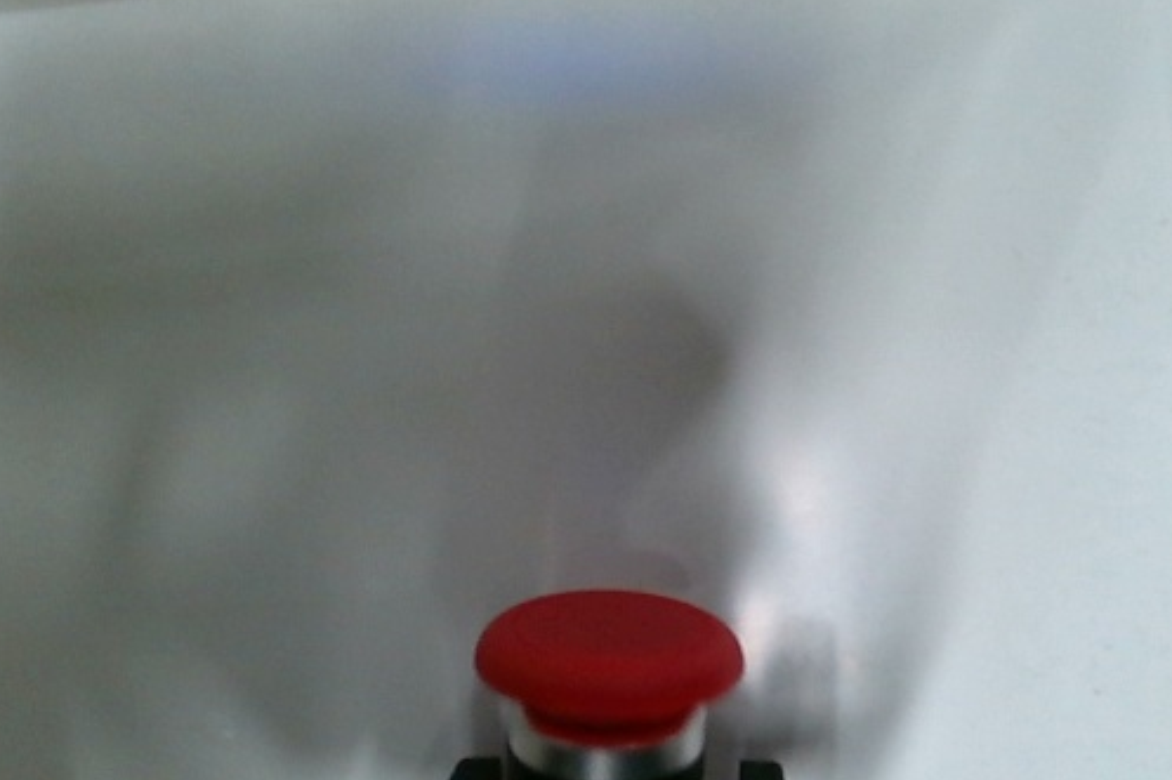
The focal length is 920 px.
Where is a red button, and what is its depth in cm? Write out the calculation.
Position in the image: (609, 668)
Opposite edges: (477, 666), (741, 666)
Size in the image = 741 - 477 = 264 px
Actual size: about 3.8 cm
Depth = focal length * actual size / size in the image = 920 * 3.8 / 264 = 13.2 cm
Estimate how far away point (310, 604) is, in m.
0.17
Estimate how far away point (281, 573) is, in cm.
16.8
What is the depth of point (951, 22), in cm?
16.6
